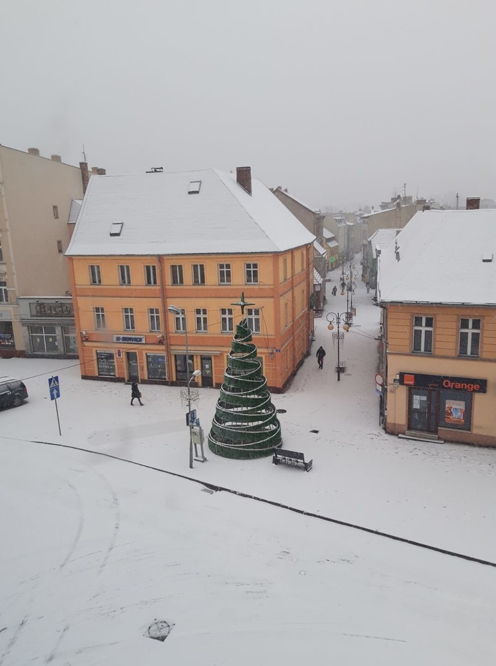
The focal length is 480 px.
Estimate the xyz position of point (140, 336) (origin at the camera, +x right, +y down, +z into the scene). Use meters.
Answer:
(-6.02, 0.18, 26.75)

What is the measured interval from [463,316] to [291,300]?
38.1 feet

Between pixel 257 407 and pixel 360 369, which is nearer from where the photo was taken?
pixel 257 407

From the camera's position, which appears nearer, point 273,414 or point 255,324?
point 273,414

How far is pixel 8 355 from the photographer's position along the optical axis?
34.0 meters

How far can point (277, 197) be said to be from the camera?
53.0m

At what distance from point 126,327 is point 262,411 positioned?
40.7 ft

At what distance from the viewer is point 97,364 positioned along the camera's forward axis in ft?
91.7

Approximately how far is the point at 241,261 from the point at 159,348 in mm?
6747

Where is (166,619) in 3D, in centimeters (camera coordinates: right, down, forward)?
(-168, 593, 995)

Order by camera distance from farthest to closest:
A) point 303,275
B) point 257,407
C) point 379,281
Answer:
point 303,275 → point 379,281 → point 257,407

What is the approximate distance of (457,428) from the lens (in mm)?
18422

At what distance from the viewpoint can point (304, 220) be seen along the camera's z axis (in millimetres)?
53406

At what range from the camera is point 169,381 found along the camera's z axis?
2677cm

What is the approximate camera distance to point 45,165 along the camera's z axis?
3491 cm

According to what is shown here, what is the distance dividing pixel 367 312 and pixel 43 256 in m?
28.7

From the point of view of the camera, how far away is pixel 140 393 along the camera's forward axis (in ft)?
76.2

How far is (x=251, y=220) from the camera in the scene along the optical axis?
24.6 m

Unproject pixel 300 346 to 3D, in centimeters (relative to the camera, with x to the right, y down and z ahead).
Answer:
(337, 84, 3072)

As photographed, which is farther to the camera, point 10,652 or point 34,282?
point 34,282

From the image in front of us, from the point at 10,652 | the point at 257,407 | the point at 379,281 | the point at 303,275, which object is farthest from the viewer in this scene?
the point at 303,275

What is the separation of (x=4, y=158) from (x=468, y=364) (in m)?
30.3

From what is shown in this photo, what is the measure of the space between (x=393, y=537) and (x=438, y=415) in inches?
284
